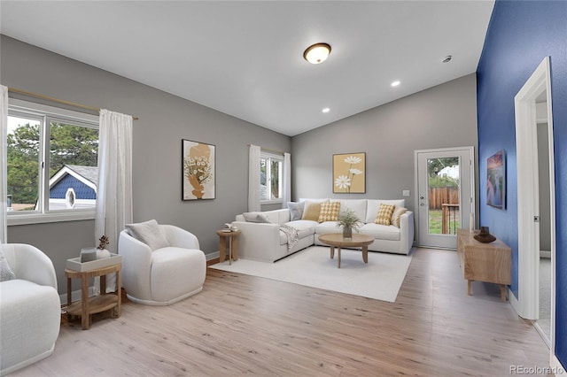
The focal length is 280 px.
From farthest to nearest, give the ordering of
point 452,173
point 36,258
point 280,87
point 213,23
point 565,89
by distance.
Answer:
point 452,173 > point 280,87 > point 213,23 > point 36,258 > point 565,89

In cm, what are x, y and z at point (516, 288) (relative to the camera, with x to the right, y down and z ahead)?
(230, 98, 273)

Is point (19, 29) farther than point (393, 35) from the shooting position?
No

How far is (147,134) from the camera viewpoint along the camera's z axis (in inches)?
151

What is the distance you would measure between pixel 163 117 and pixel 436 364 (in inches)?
165

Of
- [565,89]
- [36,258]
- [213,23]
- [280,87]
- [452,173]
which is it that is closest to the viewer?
[565,89]

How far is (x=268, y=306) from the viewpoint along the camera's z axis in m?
2.84

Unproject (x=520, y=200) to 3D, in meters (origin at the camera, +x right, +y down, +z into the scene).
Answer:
(2.19, 0.11, 2.56)

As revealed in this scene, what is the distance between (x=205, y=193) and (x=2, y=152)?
2590 millimetres

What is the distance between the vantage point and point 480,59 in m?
4.67

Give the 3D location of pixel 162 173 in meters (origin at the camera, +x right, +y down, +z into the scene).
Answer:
(-1.77, -0.21, 4.06)

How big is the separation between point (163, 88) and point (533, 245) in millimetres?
4658

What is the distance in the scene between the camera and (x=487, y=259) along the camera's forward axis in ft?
9.66

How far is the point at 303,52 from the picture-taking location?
3.53m

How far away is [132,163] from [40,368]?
234 centimetres

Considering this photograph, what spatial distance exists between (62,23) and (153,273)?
2.48m

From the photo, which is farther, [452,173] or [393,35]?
[452,173]

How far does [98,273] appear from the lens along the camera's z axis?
2.55m

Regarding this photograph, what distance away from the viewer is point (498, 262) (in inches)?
114

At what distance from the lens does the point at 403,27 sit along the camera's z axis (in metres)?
3.38

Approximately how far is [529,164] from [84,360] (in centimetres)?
396

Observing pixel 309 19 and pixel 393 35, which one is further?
pixel 393 35

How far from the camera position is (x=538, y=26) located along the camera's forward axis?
2129mm
